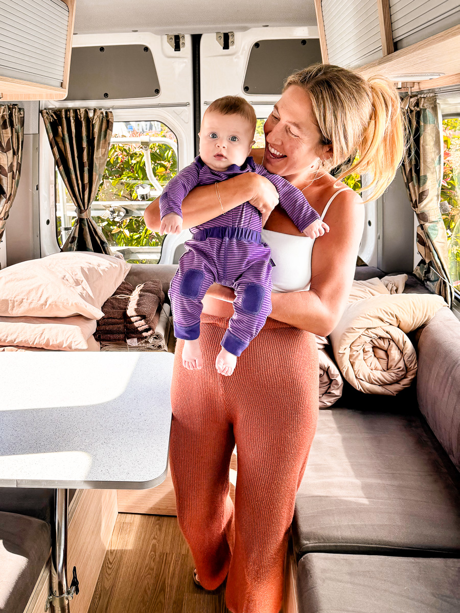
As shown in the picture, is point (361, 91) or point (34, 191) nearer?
point (361, 91)

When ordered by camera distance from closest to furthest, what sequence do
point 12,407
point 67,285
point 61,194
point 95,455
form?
point 95,455
point 12,407
point 67,285
point 61,194

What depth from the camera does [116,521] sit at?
2117 mm

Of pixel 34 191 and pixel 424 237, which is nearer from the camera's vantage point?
pixel 424 237

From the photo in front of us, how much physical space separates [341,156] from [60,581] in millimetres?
1352

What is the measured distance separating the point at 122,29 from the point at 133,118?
0.58 m

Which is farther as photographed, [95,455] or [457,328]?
[457,328]

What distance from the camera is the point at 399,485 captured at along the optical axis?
1654 mm

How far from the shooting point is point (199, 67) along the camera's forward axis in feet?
11.1

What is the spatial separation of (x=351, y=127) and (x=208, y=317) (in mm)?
594

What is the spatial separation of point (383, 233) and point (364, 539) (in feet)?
8.11

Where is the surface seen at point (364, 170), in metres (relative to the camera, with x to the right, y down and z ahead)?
(0.37, -0.38, 1.28)

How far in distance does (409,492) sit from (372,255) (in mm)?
2203

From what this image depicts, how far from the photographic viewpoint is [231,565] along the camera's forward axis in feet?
4.82

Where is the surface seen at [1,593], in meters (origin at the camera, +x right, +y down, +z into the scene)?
(-0.52, 0.66, 1.06)

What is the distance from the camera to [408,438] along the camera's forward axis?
1.98 m

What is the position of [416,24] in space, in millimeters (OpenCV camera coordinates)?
(596, -904, 1482)

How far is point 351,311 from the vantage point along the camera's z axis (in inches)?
93.1

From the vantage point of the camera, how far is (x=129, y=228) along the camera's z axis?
3771 mm

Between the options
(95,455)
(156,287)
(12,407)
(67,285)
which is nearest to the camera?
(95,455)

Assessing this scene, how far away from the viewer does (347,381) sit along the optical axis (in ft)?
7.52

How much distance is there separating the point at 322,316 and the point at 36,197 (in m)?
3.17

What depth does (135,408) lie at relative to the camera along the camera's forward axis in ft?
4.34
